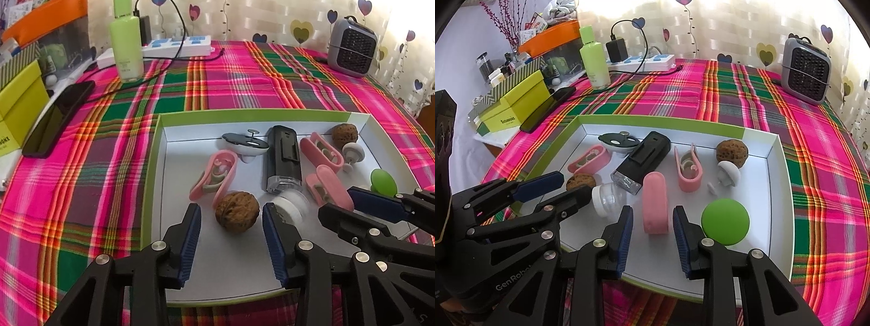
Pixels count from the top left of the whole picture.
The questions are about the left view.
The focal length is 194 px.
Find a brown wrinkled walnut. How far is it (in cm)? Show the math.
Position in the image: (237, 211)
Endpoints: (222, 226), (253, 195)
Size in the image = sqrt((253 - 222)**2 + (226 - 195)**2) = 44 px
True size ~ 2.9 cm
Distance = focal length * true size / size in the image = 194 * 2.9 / 44 = 12.8 cm
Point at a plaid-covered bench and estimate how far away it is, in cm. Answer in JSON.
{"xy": [231, 80], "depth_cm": 27.3}
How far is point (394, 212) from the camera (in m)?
0.101
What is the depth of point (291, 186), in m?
0.139
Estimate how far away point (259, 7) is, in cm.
38.8
